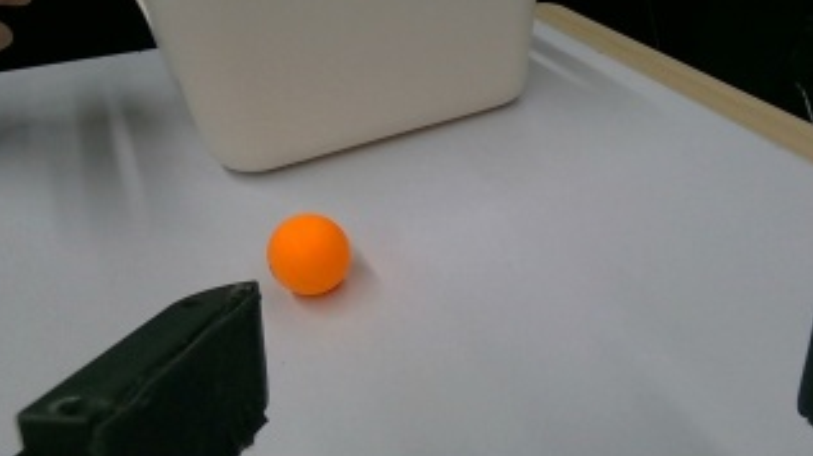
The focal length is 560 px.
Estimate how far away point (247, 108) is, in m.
0.32
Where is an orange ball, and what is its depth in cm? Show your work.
Position in the image: (309, 254)
Opposite edges: (279, 225), (337, 283)
Size in the image = √((337 - 279)² + (283 - 225)²) = 82 px
Physical size ≈ 3.9 cm
Depth = focal length × physical size / size in the image = 560 × 3.9 / 82 = 26.6 cm
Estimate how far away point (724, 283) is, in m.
0.29
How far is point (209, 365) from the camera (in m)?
0.07
